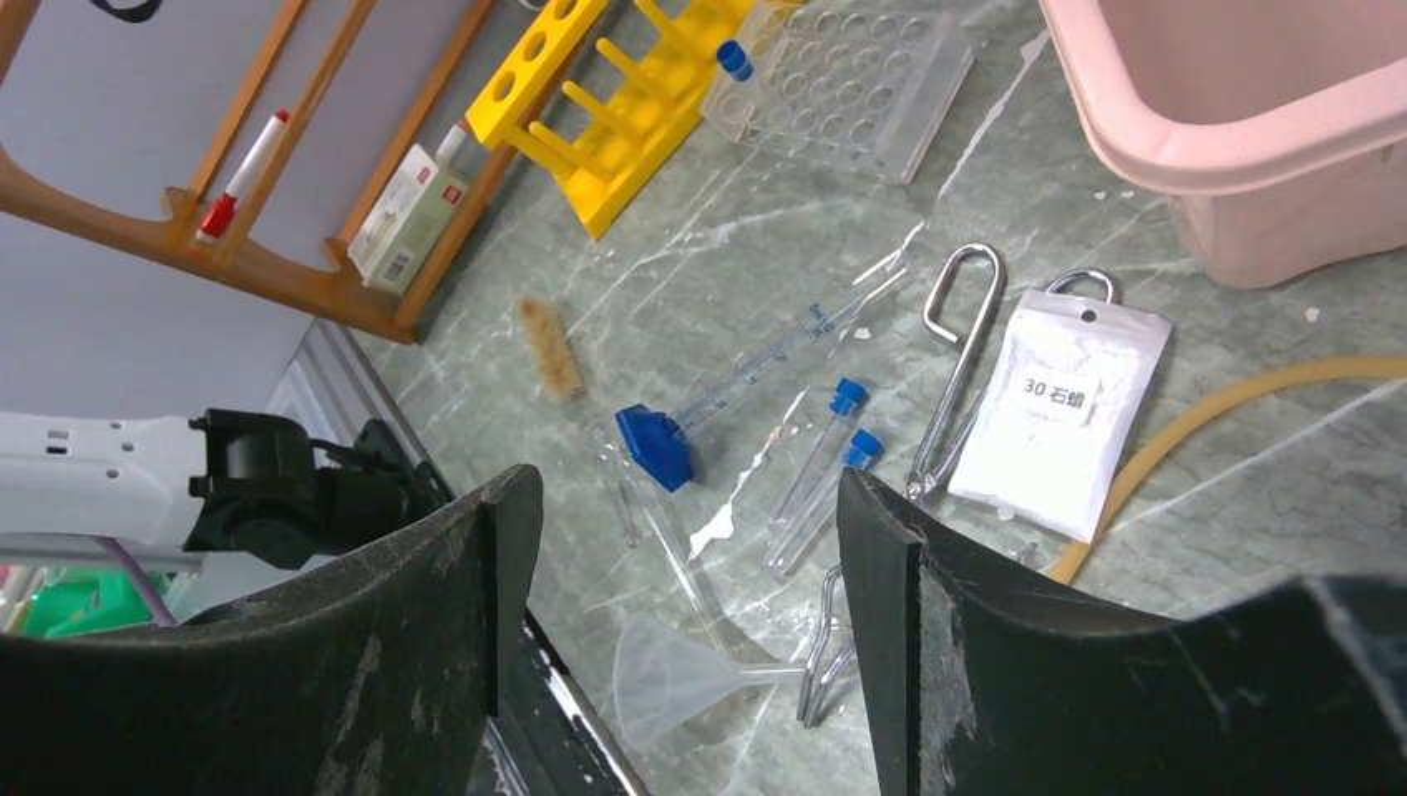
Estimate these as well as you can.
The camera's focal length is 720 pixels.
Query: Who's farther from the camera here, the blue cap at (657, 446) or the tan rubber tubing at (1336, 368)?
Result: The blue cap
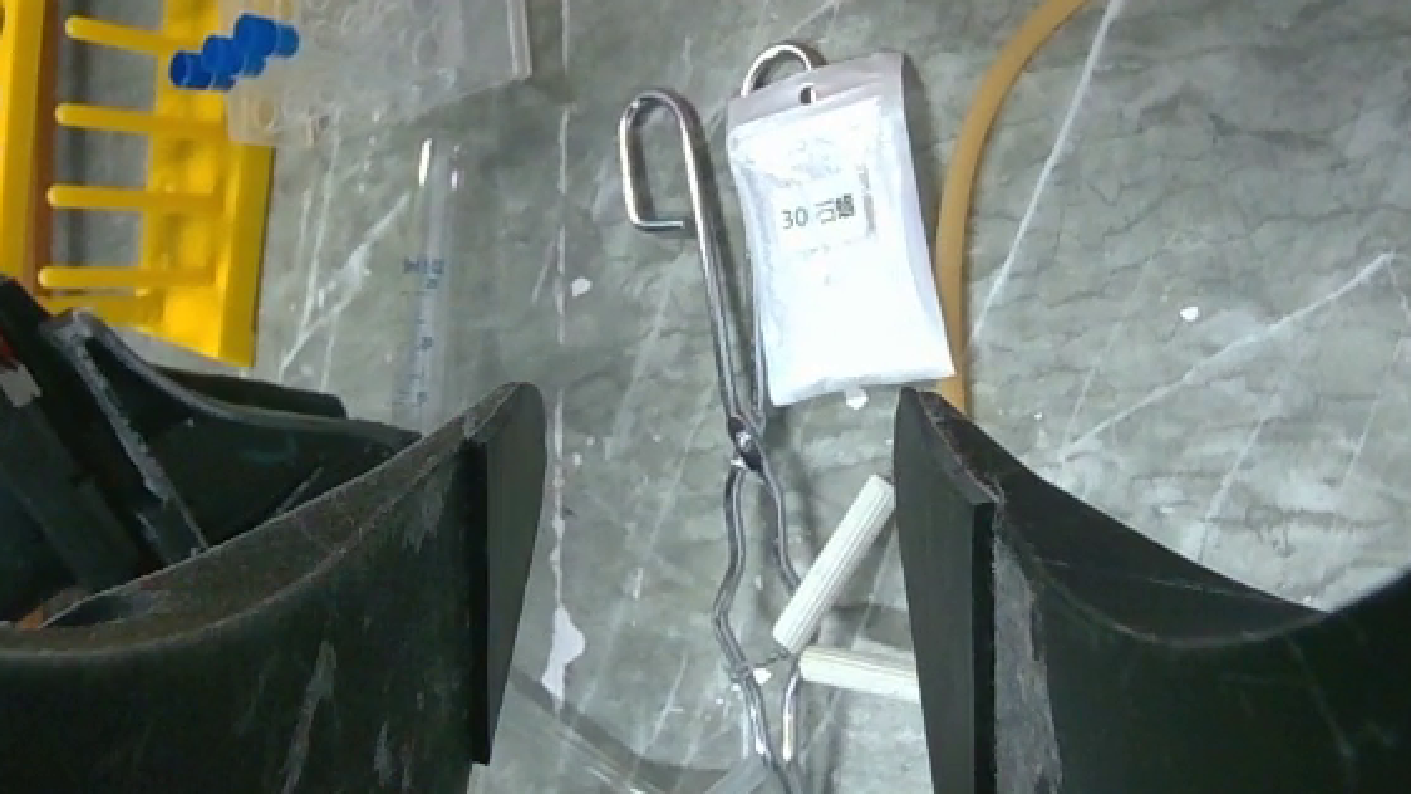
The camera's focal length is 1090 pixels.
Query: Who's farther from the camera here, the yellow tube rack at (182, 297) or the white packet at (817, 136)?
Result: The yellow tube rack
